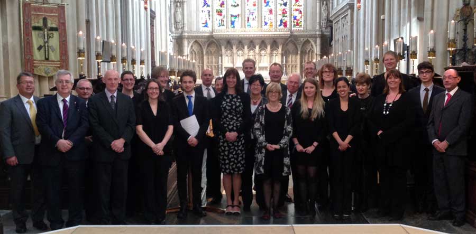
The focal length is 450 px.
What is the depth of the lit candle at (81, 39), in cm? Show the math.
Opposite edges: (80, 30), (81, 49)
Physical size ≈ 39.1 cm
Size in the image = sqrt((81 - 80)^2 + (49 - 30)^2) = 19 px
Distance from the camera = focal length * physical size / size in the image = 450 * 39.1 / 19 = 926.1 cm
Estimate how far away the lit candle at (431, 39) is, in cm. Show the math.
Opposite edges: (431, 29), (431, 47)
Physical size ≈ 40.0 cm
Size in the image = 47 - 29 = 18 px
Distance from the camera = focal length * physical size / size in the image = 450 * 40.0 / 18 = 1000.0 cm
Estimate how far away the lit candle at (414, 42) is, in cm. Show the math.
Opposite edges: (414, 35), (413, 50)
Physical size ≈ 33.6 cm
Size in the image = sqrt((414 - 413)^2 + (50 - 35)^2) = 15 px
Distance from the camera = focal length * physical size / size in the image = 450 * 33.6 / 15 = 1008.0 cm
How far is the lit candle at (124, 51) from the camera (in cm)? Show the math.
Opposite edges: (124, 42), (124, 57)
Physical size ≈ 39.5 cm
Size in the image = 57 - 42 = 15 px
Distance from the camera = focal length * physical size / size in the image = 450 * 39.5 / 15 = 1185.0 cm
